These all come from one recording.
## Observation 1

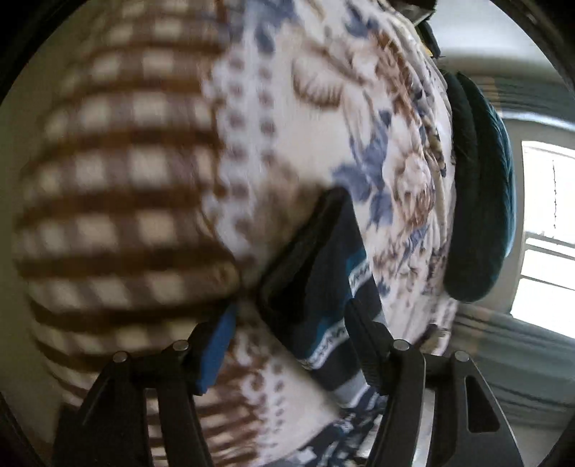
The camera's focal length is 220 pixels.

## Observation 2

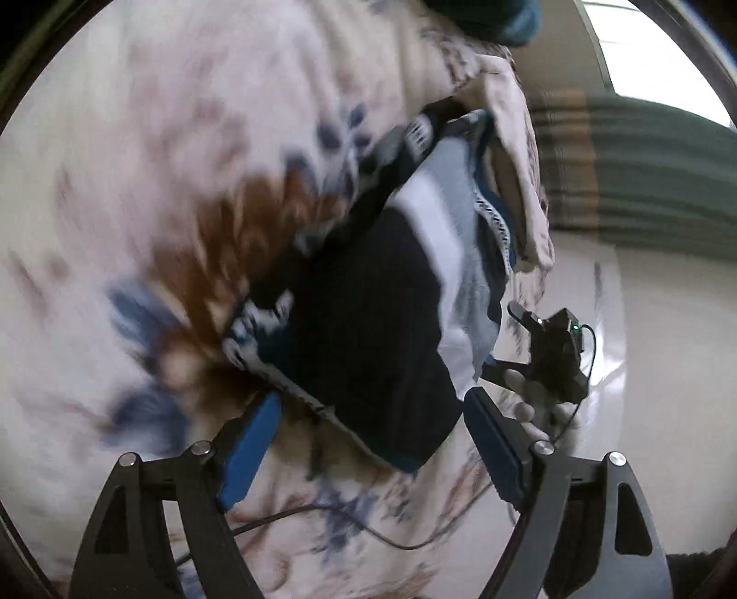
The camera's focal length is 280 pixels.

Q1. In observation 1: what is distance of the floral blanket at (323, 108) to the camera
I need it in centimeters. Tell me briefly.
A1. Roughly 13.4 centimetres.

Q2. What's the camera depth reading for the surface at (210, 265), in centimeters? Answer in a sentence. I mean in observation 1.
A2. It's about 10.7 centimetres away.

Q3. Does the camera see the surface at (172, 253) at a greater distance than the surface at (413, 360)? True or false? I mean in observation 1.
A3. True

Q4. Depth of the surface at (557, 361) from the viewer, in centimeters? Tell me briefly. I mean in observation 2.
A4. About 28.8 centimetres from the camera.

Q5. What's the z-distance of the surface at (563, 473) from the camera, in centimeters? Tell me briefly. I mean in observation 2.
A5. Depth: 5.4 centimetres.

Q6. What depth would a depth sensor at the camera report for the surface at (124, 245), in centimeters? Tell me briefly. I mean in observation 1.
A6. 7.8 centimetres, roughly.

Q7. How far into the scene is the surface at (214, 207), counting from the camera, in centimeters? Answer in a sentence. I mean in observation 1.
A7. Its depth is about 10.3 centimetres.

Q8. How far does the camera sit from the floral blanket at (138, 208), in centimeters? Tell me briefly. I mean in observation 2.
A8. Somewhere near 8.5 centimetres.

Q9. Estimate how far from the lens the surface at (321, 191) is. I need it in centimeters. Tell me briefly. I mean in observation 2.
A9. Approximately 17.3 centimetres.

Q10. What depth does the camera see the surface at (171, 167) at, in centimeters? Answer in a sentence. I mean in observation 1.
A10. I'd say 8.5 centimetres.

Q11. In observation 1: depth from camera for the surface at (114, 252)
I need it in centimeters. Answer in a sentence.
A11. That's 7.5 centimetres.

